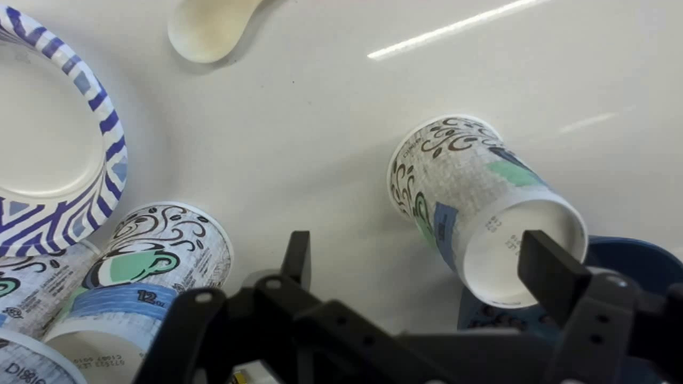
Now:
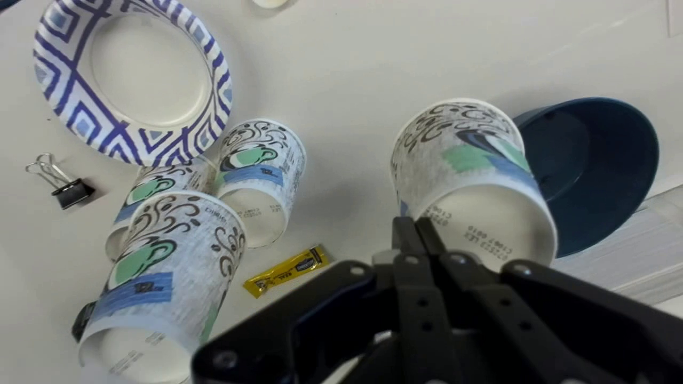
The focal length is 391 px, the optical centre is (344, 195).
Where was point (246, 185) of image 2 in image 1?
[95, 325]
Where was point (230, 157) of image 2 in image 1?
[104, 261]
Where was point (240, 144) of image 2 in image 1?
[128, 242]
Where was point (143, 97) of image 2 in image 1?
[7, 154]
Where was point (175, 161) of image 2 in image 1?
[31, 251]
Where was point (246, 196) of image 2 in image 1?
[96, 340]
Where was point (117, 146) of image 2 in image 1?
out of view
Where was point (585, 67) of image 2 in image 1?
[606, 193]
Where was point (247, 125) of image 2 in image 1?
[154, 209]
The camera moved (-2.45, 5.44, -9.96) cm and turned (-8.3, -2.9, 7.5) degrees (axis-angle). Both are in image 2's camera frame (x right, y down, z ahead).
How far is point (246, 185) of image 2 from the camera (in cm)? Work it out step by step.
Same point in image 1: (95, 325)
Lens distortion: small
Without the rotation = (95, 325) rotated by (8.3, 2.9, -7.5) degrees = (145, 290)
Shift in y = 290 − 185 = 105 px
Pixels from centre = 290 − 195 = 95 px
Depth = (focal length × move down − pixels from centre × move ahead) ÷ shift = (391 × 5.44 − 95 × (-9.96)) ÷ 105 = (2127.04 − (-946.2)) ÷ 105 = 3073.24 ÷ 105 = 29.3 cm
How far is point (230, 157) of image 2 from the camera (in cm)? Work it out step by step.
Same point in image 1: (104, 261)
Lens distortion: small
Without the rotation = (104, 261) rotated by (8.3, 2.9, -7.5) degrees = (141, 231)
Shift in x = 141 − 230 = -89 px
Pixels from centre = 141 − 344 = -203 px
Depth = (focal length × move right − pixels from centre × move ahead) ÷ shift = (391 × (-2.45) − (-203) × (-9.96)) ÷ (-89) = (-957.95 − 2021.88) ÷ (-89) = -2979.83 ÷ (-89) = 33.5 cm
